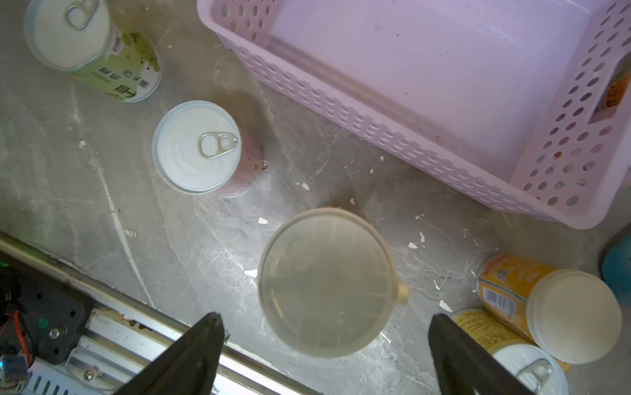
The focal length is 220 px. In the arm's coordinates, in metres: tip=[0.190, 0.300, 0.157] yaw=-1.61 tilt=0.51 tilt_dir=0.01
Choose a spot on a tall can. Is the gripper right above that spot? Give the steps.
Tall can: at (559, 306)
Spot straight below the gripper: (323, 312)
Error right in the picture ≈ 0.182 m
Error up in the picture ≈ -0.023 m (as if seen from straight overhead; perspective puts the point's pixel above the landing spot)
Picture right, in the arm's axes = (cos(yaw), sin(yaw)) = (cos(-1.61), sin(-1.61)) = (-0.039, -0.999)
Picture up, in the arm's axes = (-sin(yaw), cos(yaw)) = (0.999, -0.039)
Move = error right × picture right + error up × picture up = 0.182 × (-0.039, -0.999) + (-0.023) × (0.999, -0.039) = (-0.030, -0.181) m
New position = tip + move = (0.190, 0.300) + (-0.030, -0.181) = (0.160, 0.119) m
Distance to move = √((-0.030)² + (-0.181)²) = 0.183 m
Lined up (within 0.02 m)? 0.183 ≥ 0.02, so no
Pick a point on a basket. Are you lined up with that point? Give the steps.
Basket: at (472, 85)
Spot straight below the gripper: (323, 312)
Error right in the picture ≈ 0.163 m
Error up in the picture ≈ 0.177 m
Picture right, in the arm's axes = (cos(yaw), sin(yaw)) = (cos(-1.61), sin(-1.61)) = (-0.039, -0.999)
Picture up, in the arm's axes = (-sin(yaw), cos(yaw)) = (0.999, -0.039)
Move = error right × picture right + error up × picture up = 0.163 × (-0.039, -0.999) + 0.177 × (0.999, -0.039) = (0.170, -0.170) m
New position = tip + move = (0.190, 0.300) + (0.170, -0.170) = (0.360, 0.130) m
Distance to move = √(0.170² + (-0.170)²) = 0.240 m
Lined up (within 0.02 m)? 0.240 ≥ 0.02, so no
